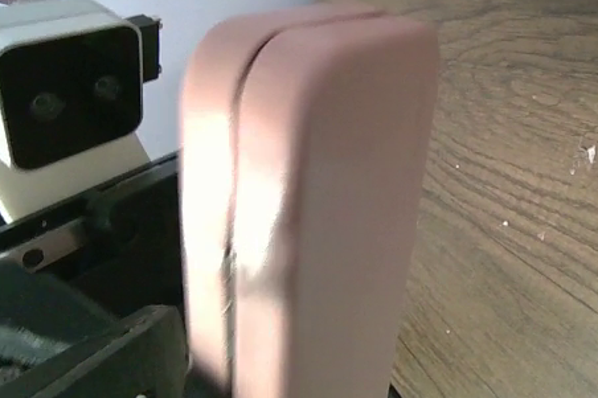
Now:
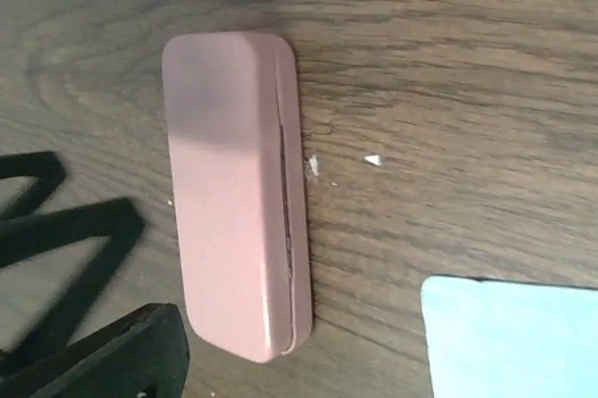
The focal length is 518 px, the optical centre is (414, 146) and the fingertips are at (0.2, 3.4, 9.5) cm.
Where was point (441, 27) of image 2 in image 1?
out of view
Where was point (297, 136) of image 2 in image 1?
[580, 127]
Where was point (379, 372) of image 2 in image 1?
out of view
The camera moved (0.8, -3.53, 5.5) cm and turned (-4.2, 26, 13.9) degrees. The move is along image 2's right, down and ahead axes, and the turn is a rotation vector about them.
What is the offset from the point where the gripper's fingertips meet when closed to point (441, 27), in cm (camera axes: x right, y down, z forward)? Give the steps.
Same point in image 1: out of view, so can't triangulate
Estimated depth ≈ 21.0 cm
Right of the camera = (x − centre x) × depth ÷ focal length = (441 − 414) × 21.0 ÷ 518 = 1.1 cm
Down from the camera = (y − centre y) × depth ÷ focal length = (27 − 146) × 21.0 ÷ 518 = -4.8 cm
From the fingertips = (right, down, depth) − fingertips = (1.1, -4.8, 21.0) − (0.2, 3.4, 9.5) = (0.9, -8.2, 11.5) cm
Between the fingers? no
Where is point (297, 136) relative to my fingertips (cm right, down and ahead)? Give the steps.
Same point in image 1: (580, 127)
Lens distortion: small
Without the rotation = (580, 127) rotated by (4.2, -26, -13.9) degrees = (328, 80)
Parallax in y = 80 − 136 = -56 px
Pixels from centre = 80 − 146 = -66 px
Depth = (focal length × move down − pixels from centre × move ahead) ÷ parallax = (518 × (-3.53) − (-66) × 5.5) ÷ (-56) = (-1828.54 − (-363)) ÷ (-56) = -1465.54 ÷ (-56) = 26.2 cm
Right of the camera = (x − centre x) × depth ÷ focal length = (297 − 414) × 26.2 ÷ 518 = -5.9 cm
Down from the camera = (y − centre y) × depth ÷ focal length = (136 − 146) × 26.2 ÷ 518 = -0.5 cm
From the fingertips = (right, down, depth) − fingertips = (-5.9, -0.5, 26.2) − (0.2, 3.4, 9.5) = (-6.1, -3.9, 16.7) cm
Between the fingers? no
